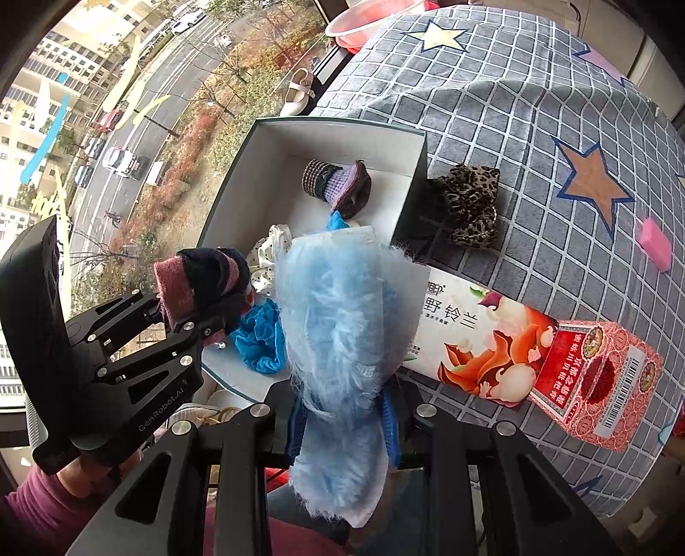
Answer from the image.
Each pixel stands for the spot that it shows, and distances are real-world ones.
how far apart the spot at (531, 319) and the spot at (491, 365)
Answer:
approx. 54 mm
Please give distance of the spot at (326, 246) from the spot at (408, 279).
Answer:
approx. 32 mm
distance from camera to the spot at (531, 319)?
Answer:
approx. 187 mm
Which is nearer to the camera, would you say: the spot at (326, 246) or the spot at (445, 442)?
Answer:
the spot at (445, 442)
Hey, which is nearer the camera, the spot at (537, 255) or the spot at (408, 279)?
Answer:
the spot at (408, 279)
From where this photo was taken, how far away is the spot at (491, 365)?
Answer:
approx. 194 mm
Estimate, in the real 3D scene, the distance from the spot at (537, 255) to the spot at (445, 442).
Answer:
approx. 275 mm
